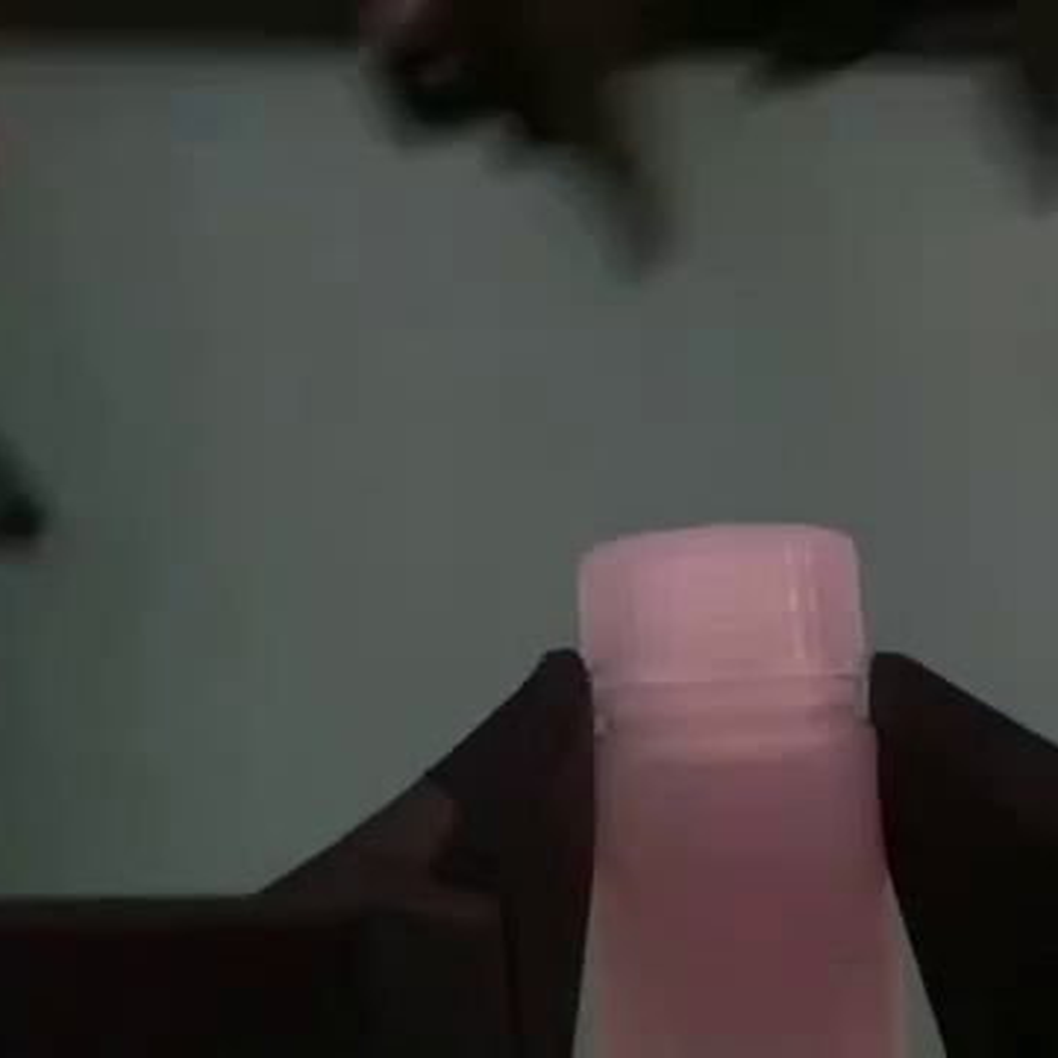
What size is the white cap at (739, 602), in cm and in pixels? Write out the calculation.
Physical span ≈ 3.0 cm
Opposite edges: (579, 611), (857, 597)
Span in pixels = √((857 − 579)² + (611 − 597)²) = 278 px
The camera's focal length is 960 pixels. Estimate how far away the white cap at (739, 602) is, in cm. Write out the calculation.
Depth = focal length × physical span / span in pixels = 960 × 3.0 / 278 = 10.4 cm
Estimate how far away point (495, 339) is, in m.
0.350
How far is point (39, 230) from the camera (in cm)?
37.2
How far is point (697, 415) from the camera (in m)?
0.336
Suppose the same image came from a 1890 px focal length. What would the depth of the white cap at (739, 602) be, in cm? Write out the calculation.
Depth = focal length × physical span / span in pixels = 1890 × 3.0 / 278 = 20.4 cm
